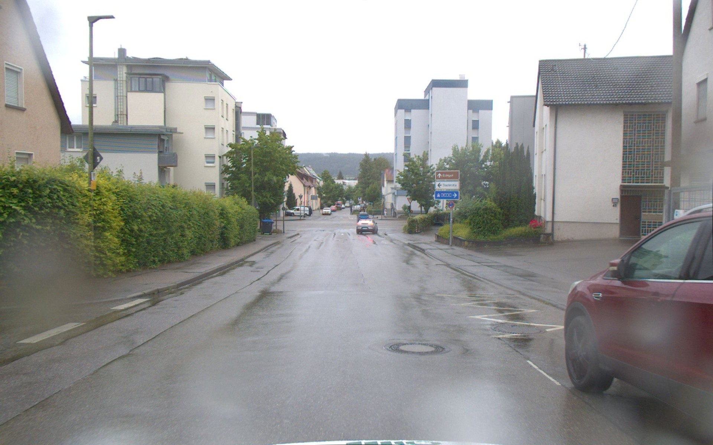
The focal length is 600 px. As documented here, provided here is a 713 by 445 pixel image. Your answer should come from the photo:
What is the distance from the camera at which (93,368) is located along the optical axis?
6.43 meters

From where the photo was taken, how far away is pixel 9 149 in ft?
61.1

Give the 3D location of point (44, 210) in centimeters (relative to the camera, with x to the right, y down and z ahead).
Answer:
(-668, -18, 1258)

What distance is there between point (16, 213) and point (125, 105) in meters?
50.2

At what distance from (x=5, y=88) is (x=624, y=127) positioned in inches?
1072

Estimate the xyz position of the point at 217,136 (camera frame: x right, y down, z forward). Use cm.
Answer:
(-1440, -781, 5954)

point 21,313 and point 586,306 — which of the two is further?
point 21,313

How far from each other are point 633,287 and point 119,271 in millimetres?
14557

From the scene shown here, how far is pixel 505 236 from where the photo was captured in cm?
3133

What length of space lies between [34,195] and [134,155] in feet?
137

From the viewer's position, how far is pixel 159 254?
62.3 feet

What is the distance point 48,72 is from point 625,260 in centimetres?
2088

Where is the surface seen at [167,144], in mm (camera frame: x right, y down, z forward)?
(-18309, -6678, 56402)

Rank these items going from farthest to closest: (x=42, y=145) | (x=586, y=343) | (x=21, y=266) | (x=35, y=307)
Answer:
(x=42, y=145) > (x=21, y=266) > (x=35, y=307) > (x=586, y=343)

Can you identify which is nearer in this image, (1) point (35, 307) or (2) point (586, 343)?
(2) point (586, 343)

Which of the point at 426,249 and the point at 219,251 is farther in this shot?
the point at 426,249

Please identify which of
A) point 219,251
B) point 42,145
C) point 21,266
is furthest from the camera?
point 219,251

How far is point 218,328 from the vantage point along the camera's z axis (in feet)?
28.6

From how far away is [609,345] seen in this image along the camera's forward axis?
5.27 metres

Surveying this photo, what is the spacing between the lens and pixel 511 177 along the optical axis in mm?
32856

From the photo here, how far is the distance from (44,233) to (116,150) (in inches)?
1666

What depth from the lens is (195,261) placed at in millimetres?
22106

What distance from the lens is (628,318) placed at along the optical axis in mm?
4875
